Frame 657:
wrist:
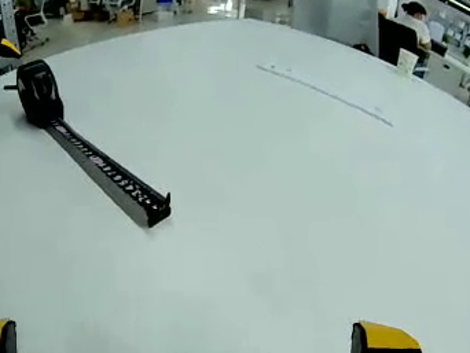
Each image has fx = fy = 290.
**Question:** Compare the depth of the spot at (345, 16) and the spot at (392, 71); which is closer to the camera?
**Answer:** The spot at (392, 71)

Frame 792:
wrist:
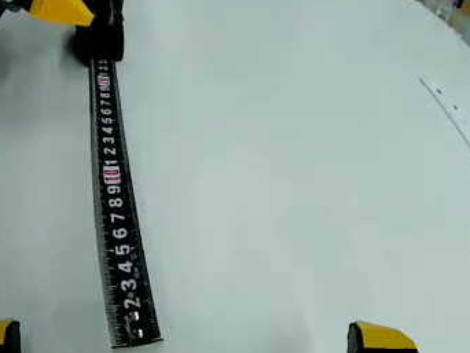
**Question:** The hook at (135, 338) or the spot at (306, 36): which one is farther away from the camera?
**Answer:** The spot at (306, 36)

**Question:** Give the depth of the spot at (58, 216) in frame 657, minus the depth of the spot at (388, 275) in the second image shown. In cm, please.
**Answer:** 4.2cm

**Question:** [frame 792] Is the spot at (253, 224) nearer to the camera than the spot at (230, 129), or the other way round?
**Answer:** The spot at (253, 224)

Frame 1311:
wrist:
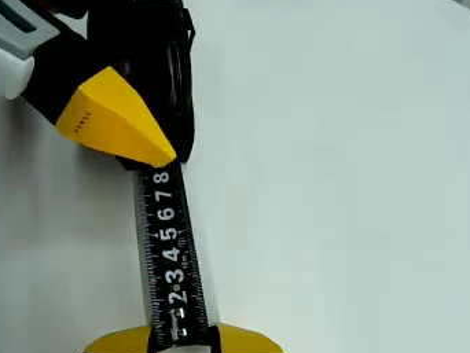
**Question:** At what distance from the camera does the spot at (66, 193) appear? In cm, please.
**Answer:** 14.0cm

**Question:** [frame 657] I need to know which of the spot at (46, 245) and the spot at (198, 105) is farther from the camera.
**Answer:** The spot at (198, 105)

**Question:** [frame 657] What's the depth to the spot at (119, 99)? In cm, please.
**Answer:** 37.5cm

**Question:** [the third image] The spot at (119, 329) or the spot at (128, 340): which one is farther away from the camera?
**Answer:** The spot at (119, 329)

